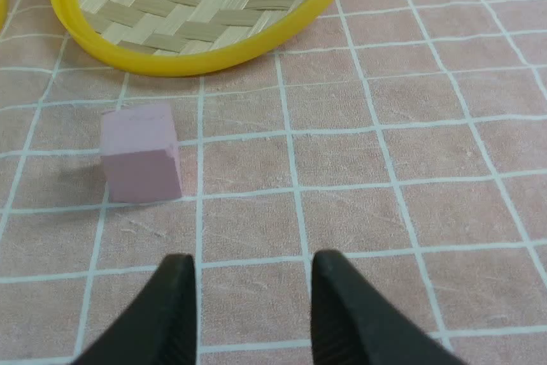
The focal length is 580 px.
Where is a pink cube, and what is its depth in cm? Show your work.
Position in the image: (140, 152)
Endpoints: (134, 106), (145, 203)
Size in the image = sqrt((145 - 134)^2 + (203 - 106)^2) = 98 px
Actual size ≈ 4.8 cm
Depth = focal length * actual size / size in the image = 580 * 4.8 / 98 = 28.4 cm
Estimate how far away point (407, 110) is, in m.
0.319
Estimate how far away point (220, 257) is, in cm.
26.0
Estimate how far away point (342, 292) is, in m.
0.095
